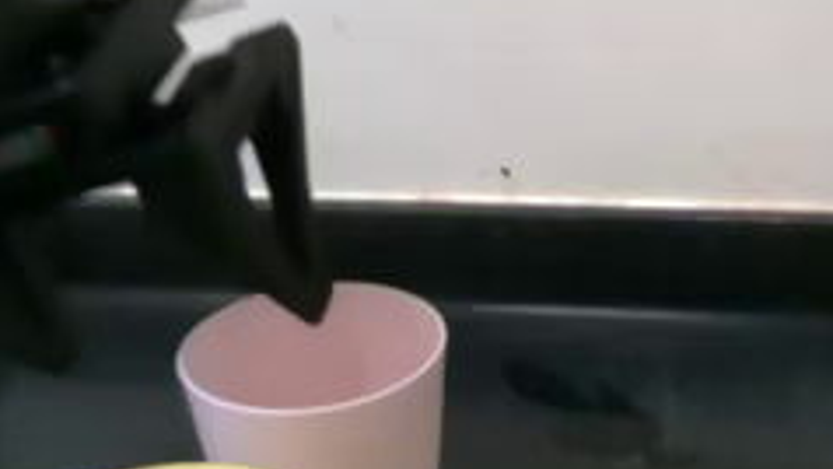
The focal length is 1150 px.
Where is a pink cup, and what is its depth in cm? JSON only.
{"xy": [306, 372], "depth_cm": 36.1}
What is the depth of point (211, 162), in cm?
26.9
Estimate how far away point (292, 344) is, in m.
0.36
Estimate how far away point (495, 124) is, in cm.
49.8
